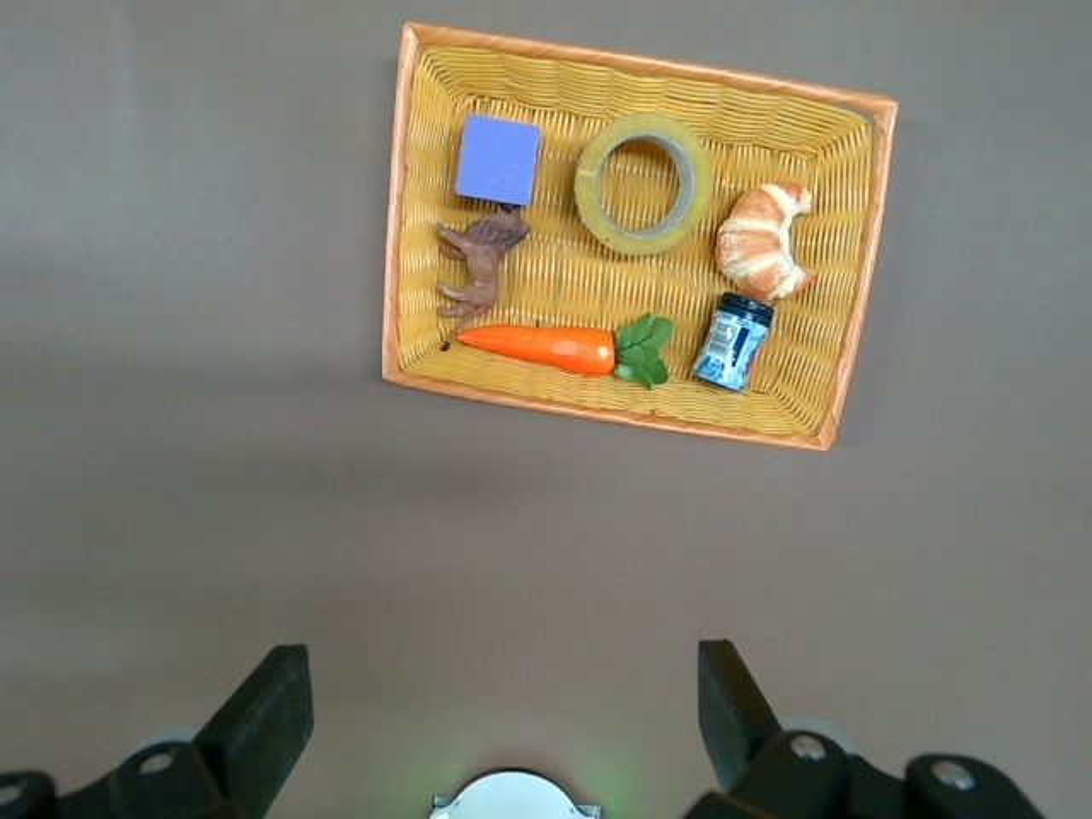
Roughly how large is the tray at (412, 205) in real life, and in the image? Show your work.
Physical size ≈ 39.3 cm
Edge pixels: (389, 203), (869, 276)
Apparent size = √((869 − 389)² + (276 − 203)²) = 486 px
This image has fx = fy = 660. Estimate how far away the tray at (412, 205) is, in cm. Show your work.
Distance = focal length × physical size / apparent size = 660 × 39.3 / 486 = 53.4 cm
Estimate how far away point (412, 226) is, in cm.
54.7
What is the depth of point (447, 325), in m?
0.600
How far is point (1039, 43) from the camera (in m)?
0.555
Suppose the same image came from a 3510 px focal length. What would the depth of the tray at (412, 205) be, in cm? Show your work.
Distance = focal length × physical size / apparent size = 3510 × 39.3 / 486 = 283.8 cm
